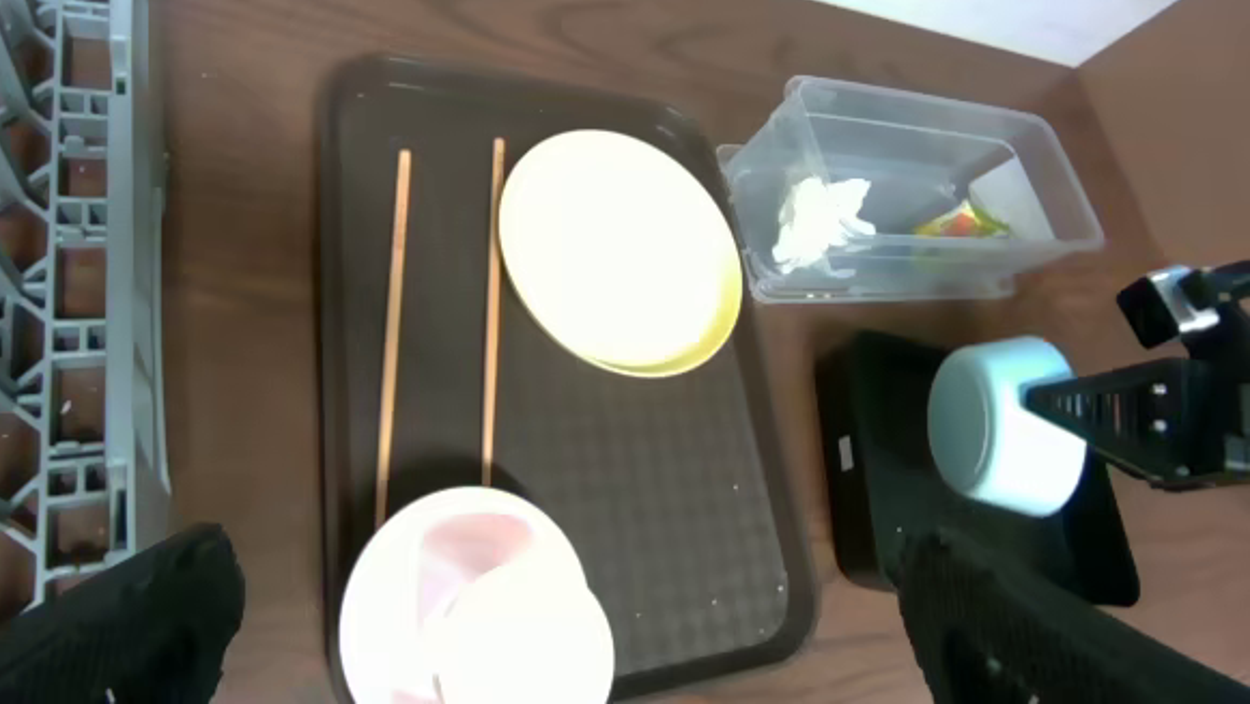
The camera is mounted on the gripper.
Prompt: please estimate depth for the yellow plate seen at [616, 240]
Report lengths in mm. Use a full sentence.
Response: In this image, the depth of the yellow plate seen at [616, 240] is roughly 494 millimetres.

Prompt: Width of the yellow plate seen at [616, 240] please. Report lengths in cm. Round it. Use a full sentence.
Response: The estimated width of the yellow plate seen at [616, 240] is 18 centimetres.

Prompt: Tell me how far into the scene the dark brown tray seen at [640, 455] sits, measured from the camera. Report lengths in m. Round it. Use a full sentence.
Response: The dark brown tray seen at [640, 455] is at a depth of 0.44 metres.

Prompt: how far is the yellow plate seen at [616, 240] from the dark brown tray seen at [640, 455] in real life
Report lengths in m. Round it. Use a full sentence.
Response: A straight line from the dark brown tray seen at [640, 455] to the yellow plate seen at [616, 240] would be 0.15 metres long.

